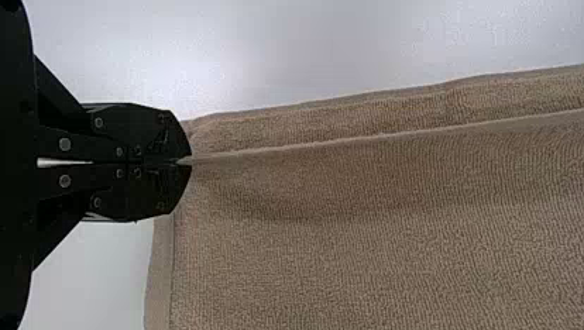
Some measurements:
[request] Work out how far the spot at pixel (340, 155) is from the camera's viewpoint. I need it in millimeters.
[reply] 208mm
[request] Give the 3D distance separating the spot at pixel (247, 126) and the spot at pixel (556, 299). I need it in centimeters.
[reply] 22.3cm
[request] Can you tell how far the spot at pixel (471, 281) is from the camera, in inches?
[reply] 7.2in
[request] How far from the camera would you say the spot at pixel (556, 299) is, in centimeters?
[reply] 17.7cm
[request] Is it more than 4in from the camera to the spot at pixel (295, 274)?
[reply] yes
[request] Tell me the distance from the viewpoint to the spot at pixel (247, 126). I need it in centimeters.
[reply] 23.0cm
